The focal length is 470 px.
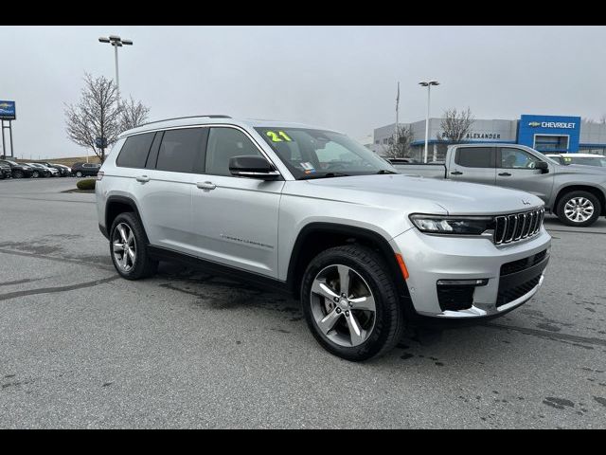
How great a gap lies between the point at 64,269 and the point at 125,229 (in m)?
1.32

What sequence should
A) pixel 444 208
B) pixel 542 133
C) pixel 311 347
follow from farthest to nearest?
1. pixel 542 133
2. pixel 311 347
3. pixel 444 208

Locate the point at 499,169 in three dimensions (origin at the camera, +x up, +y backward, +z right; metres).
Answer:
(1.37, -11.11, 4.61)

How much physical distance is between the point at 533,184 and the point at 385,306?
9157mm

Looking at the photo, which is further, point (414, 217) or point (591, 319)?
point (591, 319)

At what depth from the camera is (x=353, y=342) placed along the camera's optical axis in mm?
3340

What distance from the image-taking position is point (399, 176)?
13.6 feet

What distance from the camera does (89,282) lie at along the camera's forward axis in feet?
18.2

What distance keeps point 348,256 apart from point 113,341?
6.61 ft

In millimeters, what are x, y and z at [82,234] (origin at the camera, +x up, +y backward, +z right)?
(-139, -9297, -4321)

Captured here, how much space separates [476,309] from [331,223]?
111cm

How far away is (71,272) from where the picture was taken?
6070mm

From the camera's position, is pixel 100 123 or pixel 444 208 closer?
pixel 444 208

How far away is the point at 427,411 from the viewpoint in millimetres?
2764

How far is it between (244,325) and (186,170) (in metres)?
1.66

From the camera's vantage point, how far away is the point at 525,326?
411 centimetres

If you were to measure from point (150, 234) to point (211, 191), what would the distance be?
50.7 inches

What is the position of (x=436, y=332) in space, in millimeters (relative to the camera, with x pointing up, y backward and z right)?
(-882, -3990, 1129)

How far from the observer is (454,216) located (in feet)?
9.68

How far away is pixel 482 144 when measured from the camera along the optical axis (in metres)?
11.5

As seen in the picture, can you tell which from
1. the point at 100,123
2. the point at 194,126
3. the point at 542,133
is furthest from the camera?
the point at 542,133

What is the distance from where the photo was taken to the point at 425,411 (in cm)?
276

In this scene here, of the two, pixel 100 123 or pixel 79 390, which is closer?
pixel 79 390
